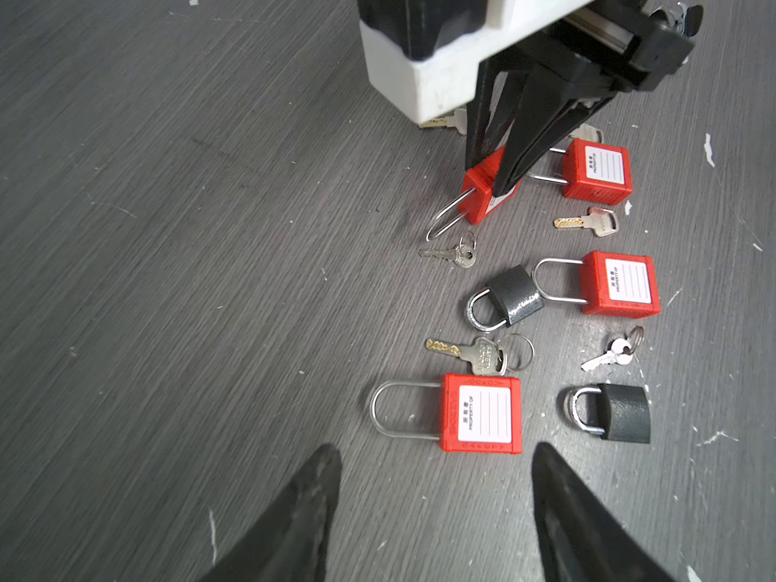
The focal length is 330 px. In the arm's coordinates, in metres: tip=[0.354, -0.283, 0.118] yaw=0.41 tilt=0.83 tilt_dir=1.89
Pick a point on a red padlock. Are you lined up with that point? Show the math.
Red padlock: at (480, 401)
Going straight down, the gripper lands at: (412, 436)
Gap right in the image ≈ 0.037 m
Gap up in the image ≈ 0.018 m
Image right, in the arm's axes = (cos(yaw), sin(yaw)) = (cos(0.41), sin(0.41)) = (0.917, 0.399)
Image up, in the arm's axes = (-sin(yaw), cos(yaw)) = (-0.399, 0.917)
Move = gap right × image right + gap up × image up = 0.037 × (0.917, 0.399) + 0.018 × (-0.399, 0.917) = (0.027, 0.031) m
Goal = tip + move = (0.354, -0.283) + (0.027, 0.031) = (0.381, -0.252) m
Length of the move = √(0.027² + 0.031²) = 0.041 m
Lined up (within 0.02 m)? 0.041 ≥ 0.02, so no
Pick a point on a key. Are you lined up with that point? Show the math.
Key: at (600, 219)
Going straight down, the gripper lands at: (412, 436)
Gap right in the image ≈ 0.144 m
Gap up in the image ≈ 0.143 m
Image right, in the arm's axes = (cos(yaw), sin(yaw)) = (cos(0.41), sin(0.41)) = (0.917, 0.399)
Image up, in the arm's axes = (-sin(yaw), cos(yaw)) = (-0.399, 0.917)
Move = gap right × image right + gap up × image up = 0.144 × (0.917, 0.399) + 0.143 × (-0.399, 0.917) = (0.075, 0.189) m
Goal = tip + move = (0.354, -0.283) + (0.075, 0.189) = (0.429, -0.094) m
Length of the move = √(0.075² + 0.189²) = 0.203 m
Lined up (within 0.02 m)? 0.203 ≥ 0.02, so no
